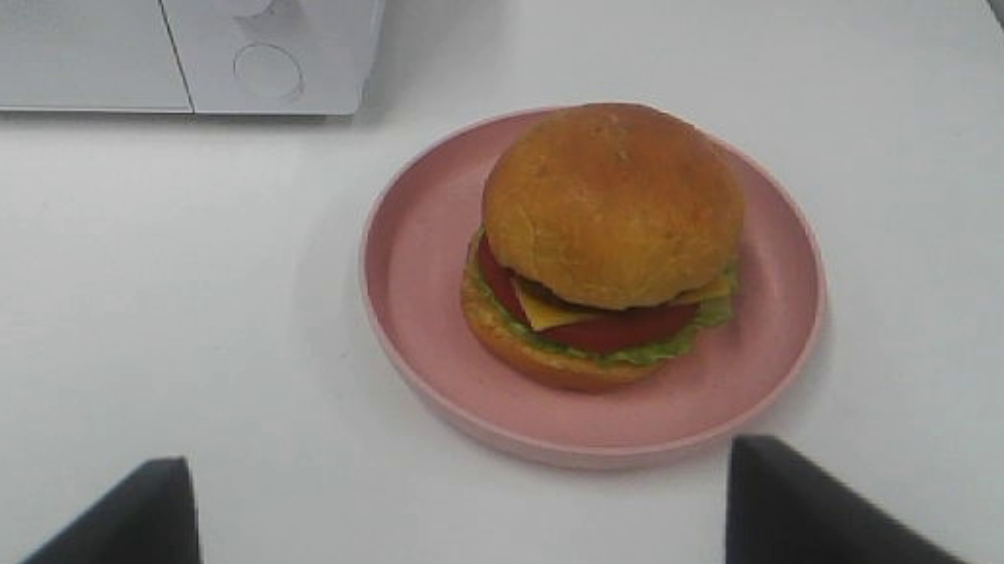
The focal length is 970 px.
1. If this image loads line by line from the top down, which of the round button near (267, 70) or the burger appears on screen first?
[A] the round button [B] the burger
[A] the round button
2. If a loop walks image rows from top to bottom, which of the burger or the round button near (267, 70) does it hit last?
[A] the burger [B] the round button
[A] the burger
3. If the burger and the round button near (267, 70) were packed in a box in reverse order from how the photo shows them, which side would the burger be on, right or left?
[A] right [B] left
[B] left
4. From the camera's view, which side of the burger should I push, left or right, to slide it toward the round button near (267, 70)?
[A] right [B] left
[A] right
5. Would rotating the camera to the right push the pink plate near (701, 397) further from the centre of view?
[A] yes [B] no
[B] no
